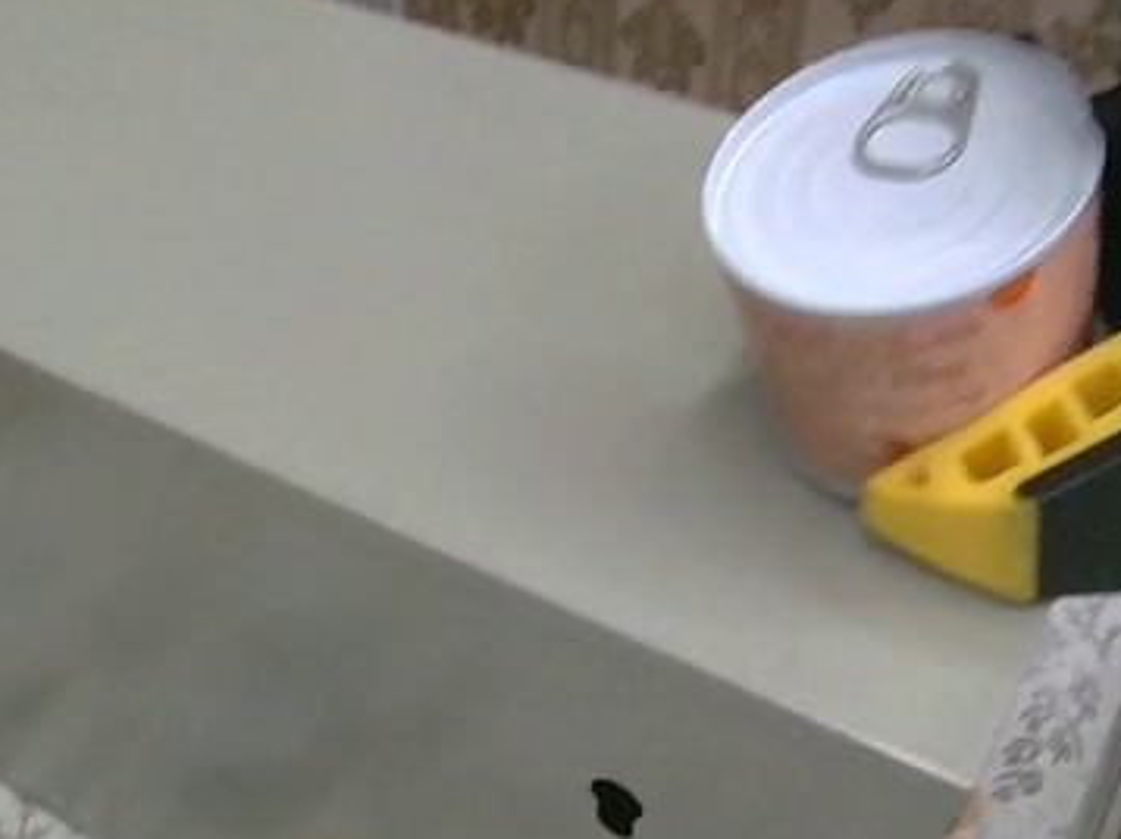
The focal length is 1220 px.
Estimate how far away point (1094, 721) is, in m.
0.67
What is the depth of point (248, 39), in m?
0.43
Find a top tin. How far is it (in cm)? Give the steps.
Pixel: (915, 167)
Endpoints: (705, 224), (1097, 126)
Size in the image = √((1097 − 705)² + (224 − 126)²) = 404 px
Real size ≈ 7.3 cm
Depth = focal length × real size / size in the image = 1220 × 7.3 / 404 = 22.0 cm
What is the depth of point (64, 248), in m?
0.34
